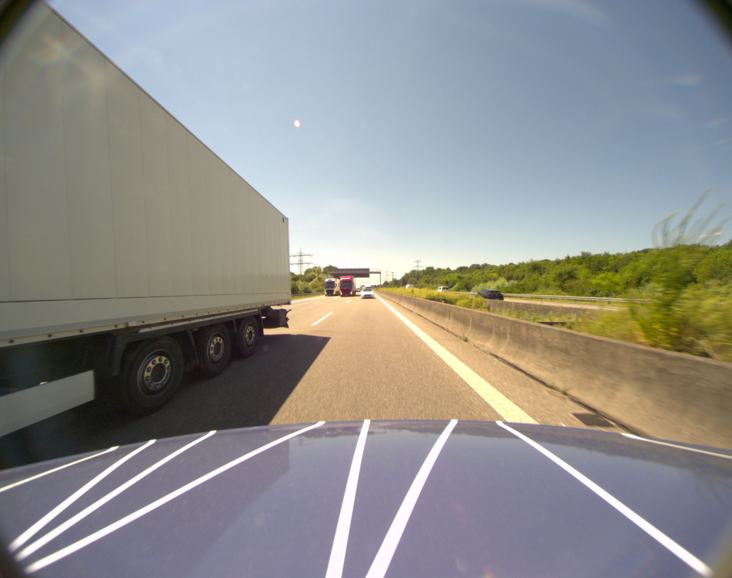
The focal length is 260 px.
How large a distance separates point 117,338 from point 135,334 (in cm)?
22

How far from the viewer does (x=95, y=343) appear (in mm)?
2519

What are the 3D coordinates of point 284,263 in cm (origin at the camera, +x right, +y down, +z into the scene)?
(-272, -92, 842)

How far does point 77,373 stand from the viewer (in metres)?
2.80

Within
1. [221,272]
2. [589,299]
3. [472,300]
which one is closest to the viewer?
[221,272]

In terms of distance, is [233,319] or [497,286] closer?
[233,319]

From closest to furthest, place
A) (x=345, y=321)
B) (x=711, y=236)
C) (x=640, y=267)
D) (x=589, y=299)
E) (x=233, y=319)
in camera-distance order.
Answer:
(x=711, y=236) → (x=233, y=319) → (x=345, y=321) → (x=589, y=299) → (x=640, y=267)

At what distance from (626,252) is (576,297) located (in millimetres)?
55071

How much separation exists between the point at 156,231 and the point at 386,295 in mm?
35777

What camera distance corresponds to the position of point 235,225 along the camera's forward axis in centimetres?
536

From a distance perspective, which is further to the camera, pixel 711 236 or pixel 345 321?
pixel 345 321

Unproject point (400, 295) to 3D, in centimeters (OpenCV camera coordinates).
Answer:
(295, 37, 2332)

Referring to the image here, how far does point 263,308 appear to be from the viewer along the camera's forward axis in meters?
6.64

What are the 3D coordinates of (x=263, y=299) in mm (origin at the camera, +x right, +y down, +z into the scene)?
(-2675, 201, 6620)

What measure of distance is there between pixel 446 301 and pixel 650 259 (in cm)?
5547

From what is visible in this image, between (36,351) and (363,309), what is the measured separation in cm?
1766

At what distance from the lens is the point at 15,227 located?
6.63 ft

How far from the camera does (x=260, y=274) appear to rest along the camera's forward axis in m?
6.50

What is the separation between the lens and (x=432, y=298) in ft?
49.5

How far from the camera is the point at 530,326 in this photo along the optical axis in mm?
9368

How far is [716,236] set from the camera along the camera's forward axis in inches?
88.3

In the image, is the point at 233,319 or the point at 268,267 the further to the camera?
the point at 268,267

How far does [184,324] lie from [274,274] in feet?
12.7
